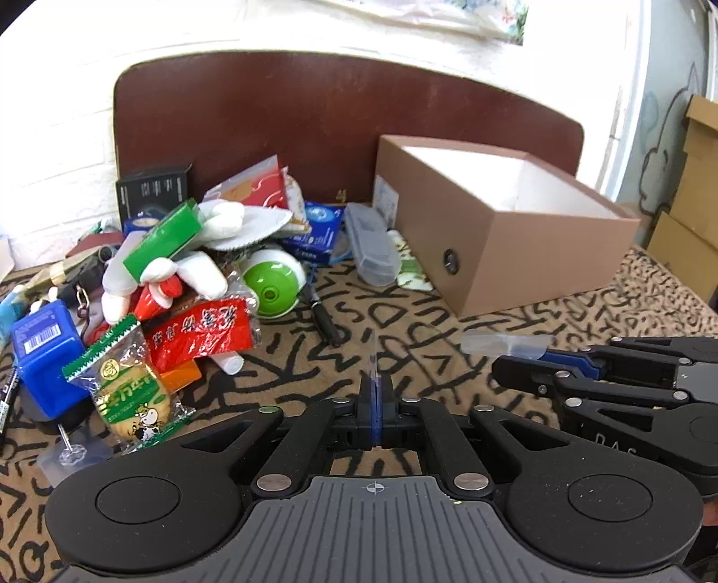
**Estimate the camera's range to the surface at (614,281). Answer in millimetres. Return JSON.**
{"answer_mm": 448}

**Please give distance of the dark red-brown wooden board @ (314,117) from the surface at (164,290). Answer in millimetres. Return JSON.**
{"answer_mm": 330}

**What's the camera depth reading for the dark red-brown wooden board @ (314,117), in millimetres? Return JSON.**
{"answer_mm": 398}

**Tell me the distance from the viewpoint to the frosted oblong plastic case @ (373,247). Answer in millimetres. Return JSON.**
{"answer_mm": 352}

**Tell me if the surface at (245,357) is farther away than the surface at (601,102). Return JSON.**
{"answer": false}

